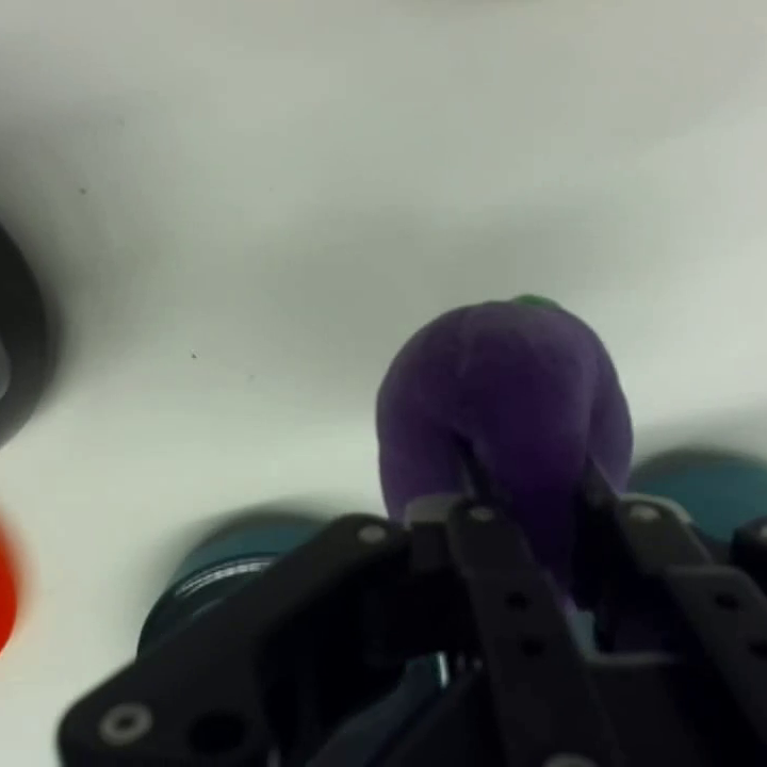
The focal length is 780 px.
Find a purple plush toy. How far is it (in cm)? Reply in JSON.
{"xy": [503, 381], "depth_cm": 14.9}
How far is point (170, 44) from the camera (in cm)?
23.8
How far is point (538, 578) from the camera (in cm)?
10.3
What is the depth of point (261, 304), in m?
0.266
